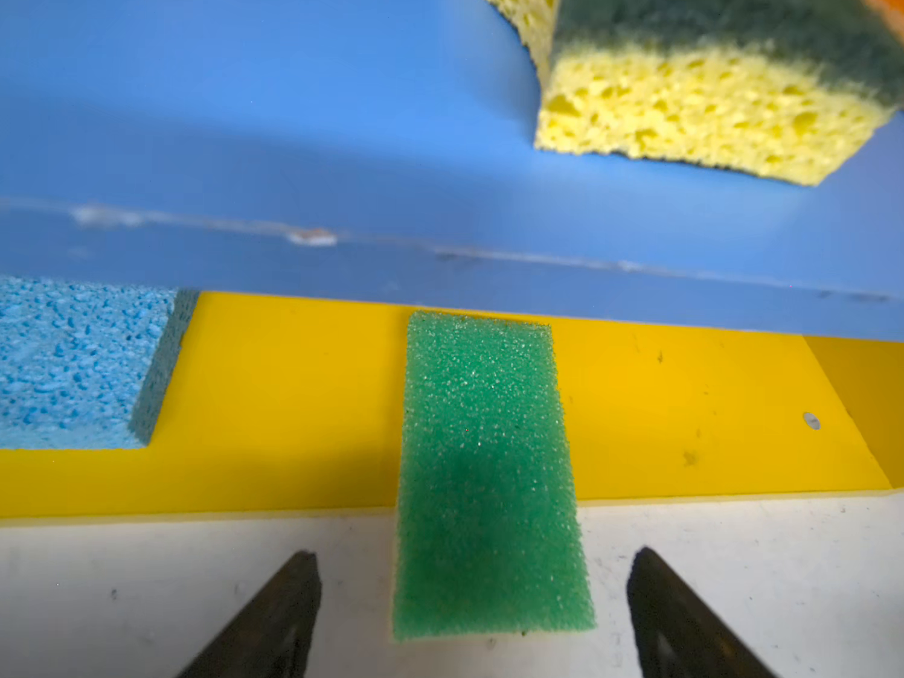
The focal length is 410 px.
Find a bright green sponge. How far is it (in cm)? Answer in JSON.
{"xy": [483, 458], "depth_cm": 15.6}
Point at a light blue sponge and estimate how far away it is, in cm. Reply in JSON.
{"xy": [19, 369], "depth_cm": 14.1}
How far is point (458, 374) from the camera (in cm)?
17.2
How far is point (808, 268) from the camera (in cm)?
6.6
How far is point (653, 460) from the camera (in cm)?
19.3
